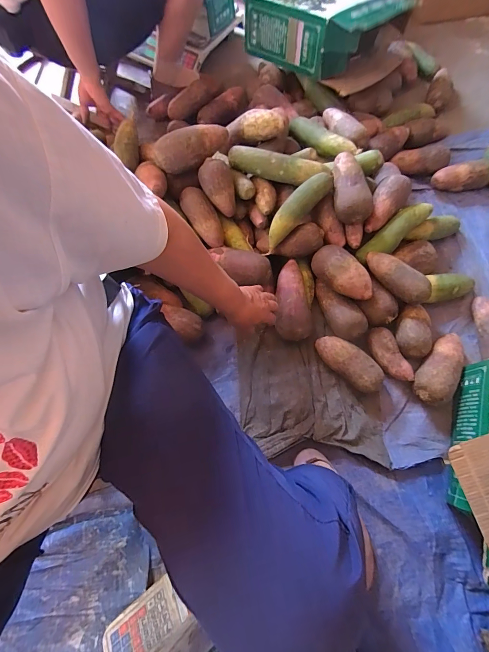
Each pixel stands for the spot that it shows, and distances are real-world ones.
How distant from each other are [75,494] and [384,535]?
1.842ft

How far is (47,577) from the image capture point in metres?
0.636

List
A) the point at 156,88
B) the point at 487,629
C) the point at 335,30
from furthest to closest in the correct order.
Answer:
the point at 156,88
the point at 335,30
the point at 487,629

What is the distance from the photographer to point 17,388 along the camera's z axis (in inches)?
7.23

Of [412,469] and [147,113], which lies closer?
[412,469]

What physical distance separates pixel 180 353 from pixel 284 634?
0.241 meters

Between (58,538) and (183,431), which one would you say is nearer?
(183,431)

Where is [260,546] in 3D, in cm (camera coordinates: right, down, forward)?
(1.3, 16.3, 24.8)

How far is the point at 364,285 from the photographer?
0.658m

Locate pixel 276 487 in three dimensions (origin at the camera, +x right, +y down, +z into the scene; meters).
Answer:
(0.027, 0.132, 0.272)

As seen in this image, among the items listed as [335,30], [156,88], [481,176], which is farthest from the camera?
[156,88]

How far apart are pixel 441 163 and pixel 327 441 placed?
2.568 ft

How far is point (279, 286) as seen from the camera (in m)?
0.711

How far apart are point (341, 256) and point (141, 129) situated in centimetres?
81.7

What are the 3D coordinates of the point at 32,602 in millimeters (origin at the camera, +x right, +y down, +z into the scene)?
(-380, 497, 626)

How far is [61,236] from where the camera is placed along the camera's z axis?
178 mm

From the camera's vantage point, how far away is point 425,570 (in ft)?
1.926

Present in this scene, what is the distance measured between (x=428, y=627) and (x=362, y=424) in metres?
0.338

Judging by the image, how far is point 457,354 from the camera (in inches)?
25.28

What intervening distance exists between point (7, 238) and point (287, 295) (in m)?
0.587

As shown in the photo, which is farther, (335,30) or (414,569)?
(335,30)

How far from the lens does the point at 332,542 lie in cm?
24.5

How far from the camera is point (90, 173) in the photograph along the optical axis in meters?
0.180
